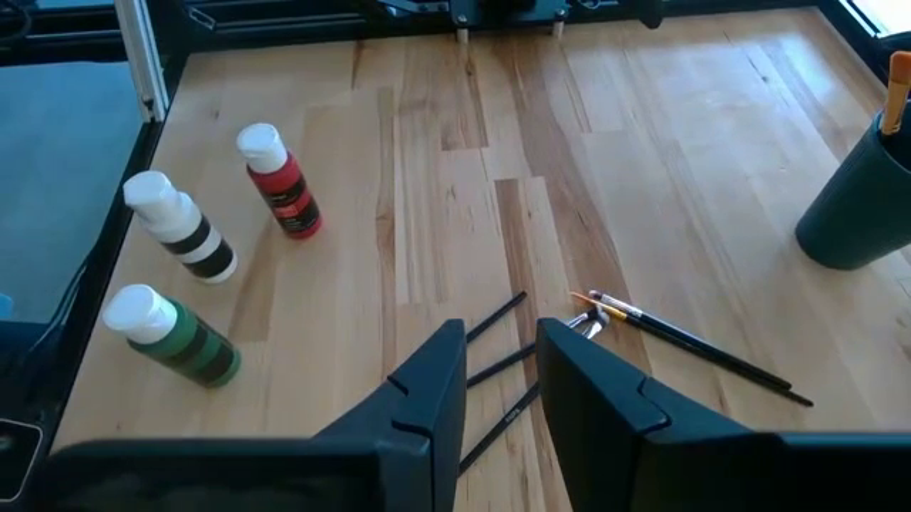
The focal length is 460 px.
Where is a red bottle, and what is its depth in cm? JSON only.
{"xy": [274, 169], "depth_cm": 31.4}
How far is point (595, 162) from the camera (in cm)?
41.5
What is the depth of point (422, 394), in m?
0.07
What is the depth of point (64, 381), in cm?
31.9
